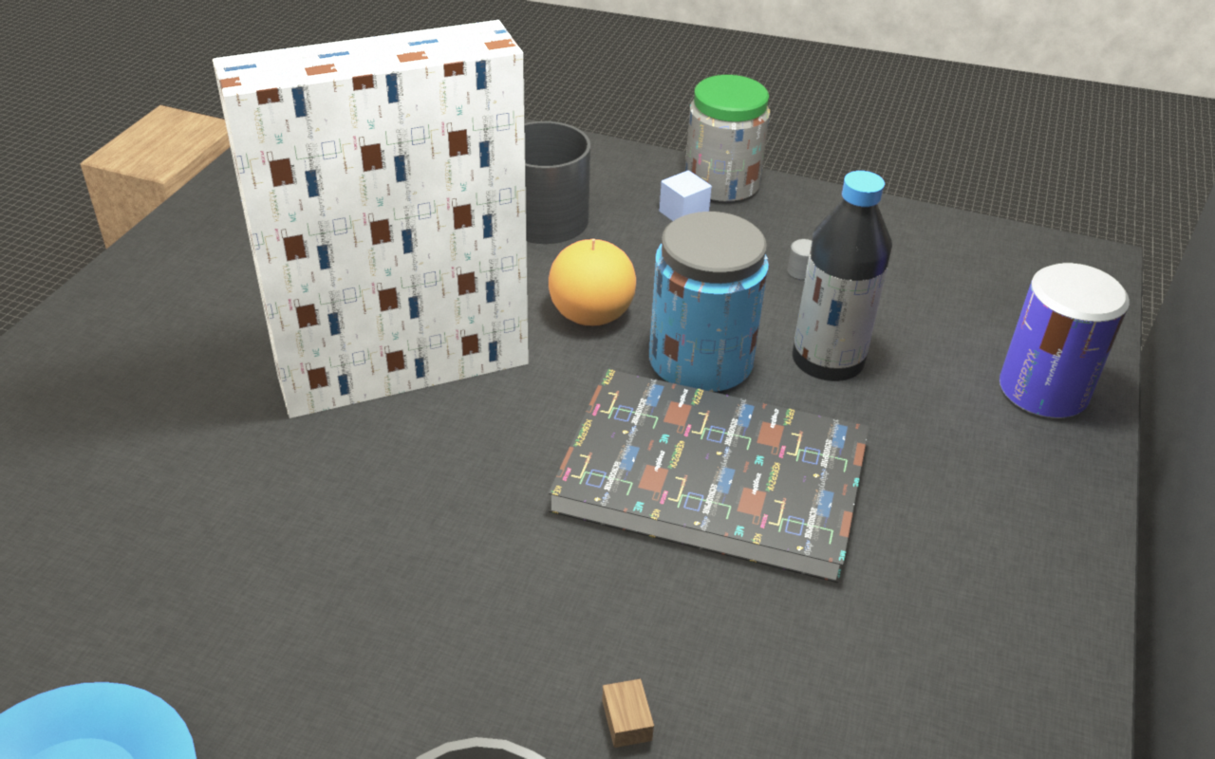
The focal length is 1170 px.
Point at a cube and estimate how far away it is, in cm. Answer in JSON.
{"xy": [683, 195], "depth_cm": 113.9}
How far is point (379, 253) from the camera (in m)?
0.869
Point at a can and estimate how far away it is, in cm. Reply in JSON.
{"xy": [1063, 340], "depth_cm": 91.0}
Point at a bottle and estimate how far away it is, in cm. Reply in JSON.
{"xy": [843, 283], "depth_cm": 92.5}
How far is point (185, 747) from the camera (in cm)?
70.0
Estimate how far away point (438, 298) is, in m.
0.915
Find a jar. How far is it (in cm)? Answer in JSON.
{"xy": [728, 136], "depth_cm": 114.0}
